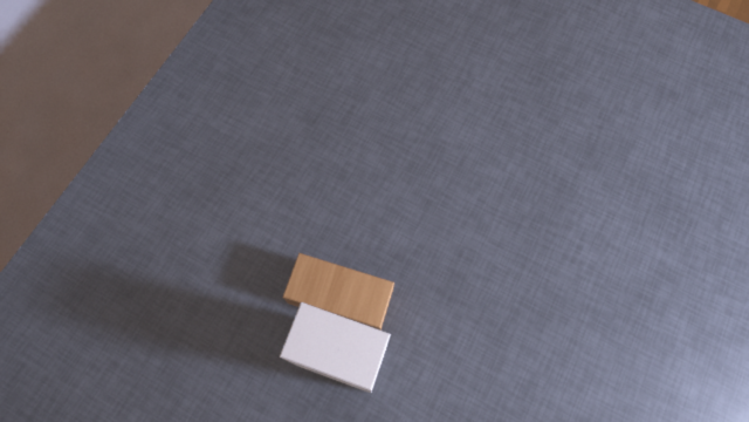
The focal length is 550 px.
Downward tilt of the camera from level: 71°
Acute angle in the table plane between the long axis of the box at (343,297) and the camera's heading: 74°
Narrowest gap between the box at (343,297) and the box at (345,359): 7 mm
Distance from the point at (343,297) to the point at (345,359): 78 mm
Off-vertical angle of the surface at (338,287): 90°
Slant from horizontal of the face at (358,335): 0°
